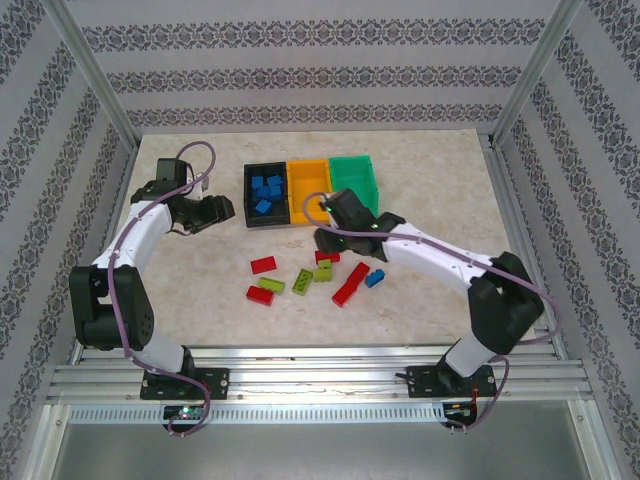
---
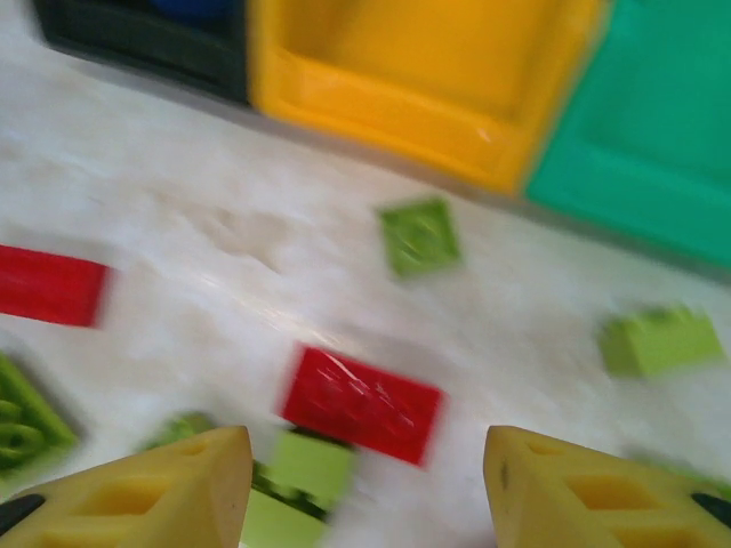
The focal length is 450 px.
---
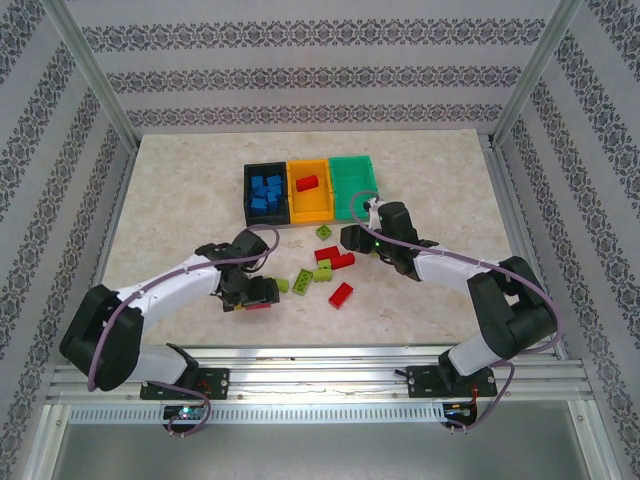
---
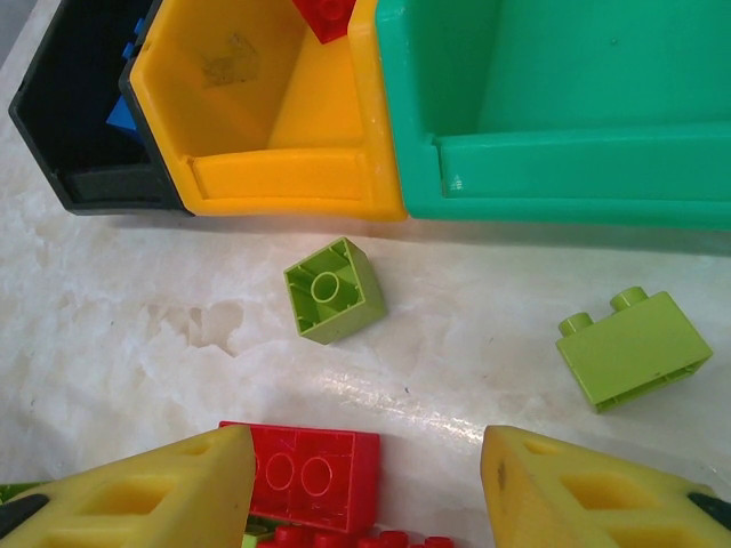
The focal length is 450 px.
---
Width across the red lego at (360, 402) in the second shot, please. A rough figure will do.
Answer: 32 millimetres
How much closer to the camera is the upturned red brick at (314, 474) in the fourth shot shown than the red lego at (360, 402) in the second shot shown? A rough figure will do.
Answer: 27 millimetres
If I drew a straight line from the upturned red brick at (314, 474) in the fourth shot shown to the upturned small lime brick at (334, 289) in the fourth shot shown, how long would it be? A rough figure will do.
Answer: 72 millimetres
